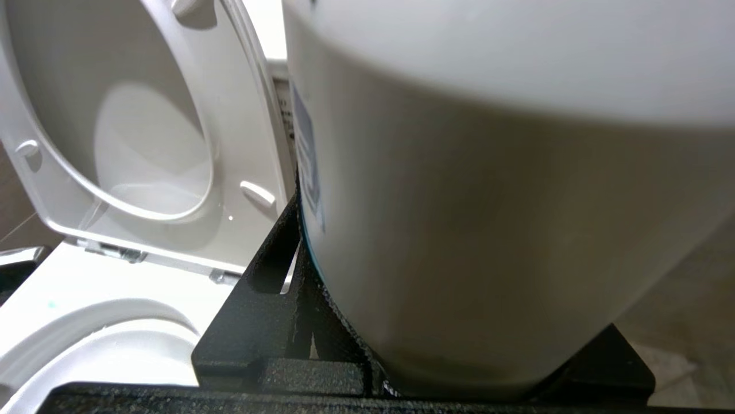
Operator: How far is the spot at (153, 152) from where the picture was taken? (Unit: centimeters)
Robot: 44.0 centimeters
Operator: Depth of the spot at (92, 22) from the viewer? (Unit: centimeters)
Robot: 35.2 centimeters
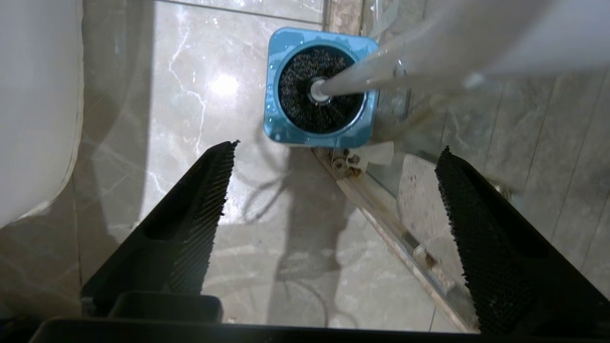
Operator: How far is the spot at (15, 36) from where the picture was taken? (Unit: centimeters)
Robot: 31.4 centimeters
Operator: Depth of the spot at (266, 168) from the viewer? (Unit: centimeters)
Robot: 45.1 centimeters
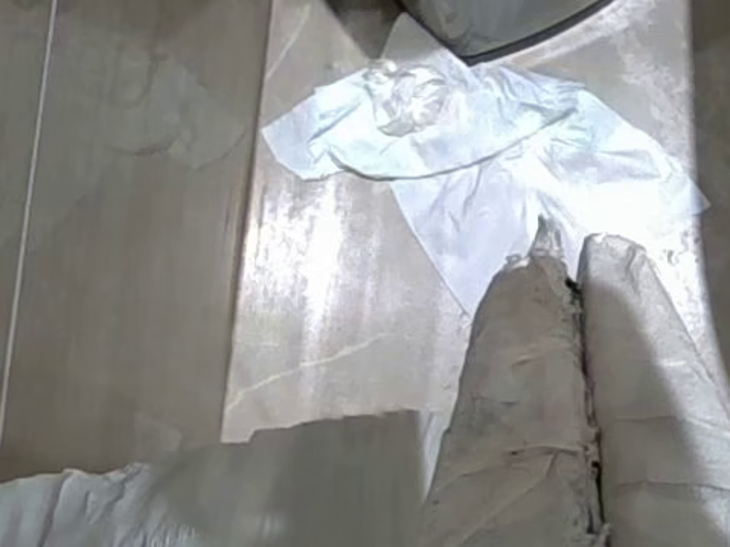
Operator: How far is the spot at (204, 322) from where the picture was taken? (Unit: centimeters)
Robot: 58.6 centimeters
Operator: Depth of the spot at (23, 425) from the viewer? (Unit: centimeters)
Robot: 40.2 centimeters
